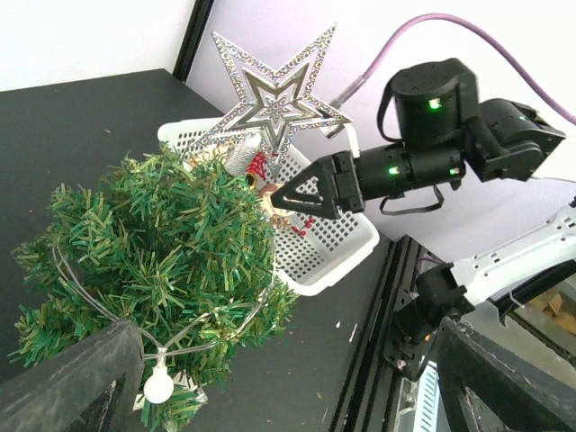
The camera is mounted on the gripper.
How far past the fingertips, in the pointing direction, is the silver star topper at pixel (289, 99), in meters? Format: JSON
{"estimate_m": 0.127}

